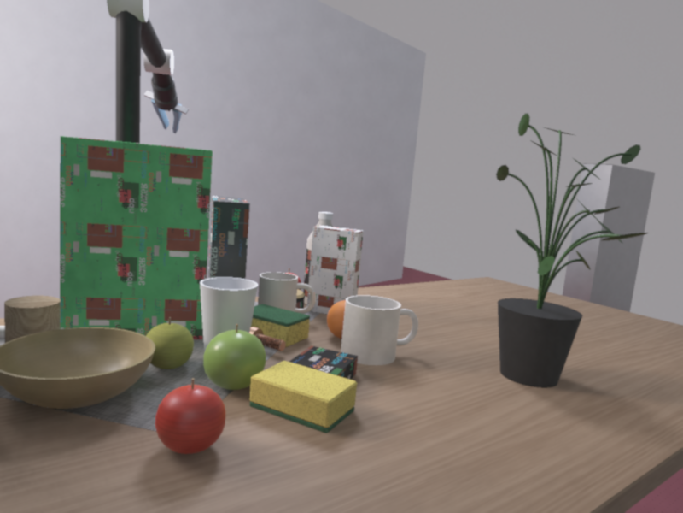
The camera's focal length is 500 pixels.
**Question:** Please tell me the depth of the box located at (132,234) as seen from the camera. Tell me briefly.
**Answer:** About 740 mm from the camera.

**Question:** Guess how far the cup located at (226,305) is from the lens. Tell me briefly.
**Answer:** 660 mm from the camera.

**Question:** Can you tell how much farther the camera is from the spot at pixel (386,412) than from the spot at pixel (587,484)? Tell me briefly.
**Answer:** My estimate is 113 mm.

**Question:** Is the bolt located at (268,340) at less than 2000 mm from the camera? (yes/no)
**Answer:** Yes.

